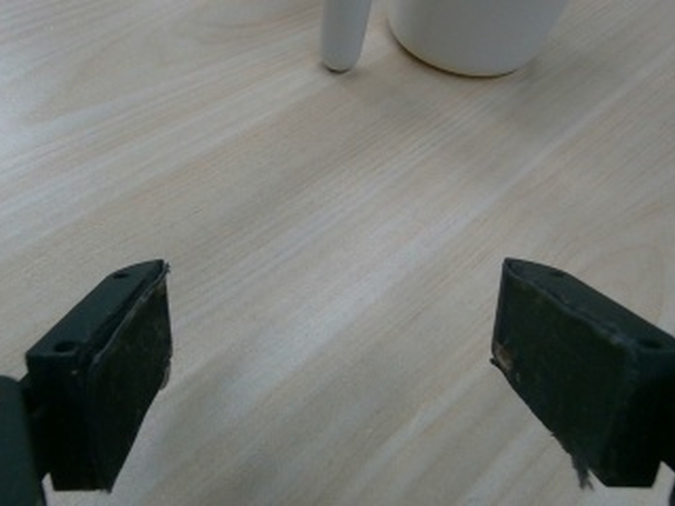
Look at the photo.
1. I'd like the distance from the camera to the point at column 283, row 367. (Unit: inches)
4.9 inches.
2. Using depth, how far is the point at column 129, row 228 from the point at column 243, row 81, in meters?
0.082 meters
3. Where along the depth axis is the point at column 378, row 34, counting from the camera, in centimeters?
21.4 centimeters from the camera.
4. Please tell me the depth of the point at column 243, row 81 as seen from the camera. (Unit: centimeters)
Depth: 18.5 centimeters.
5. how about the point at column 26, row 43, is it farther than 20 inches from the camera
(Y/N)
N
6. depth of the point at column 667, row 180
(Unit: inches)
Approximately 7.3 inches.
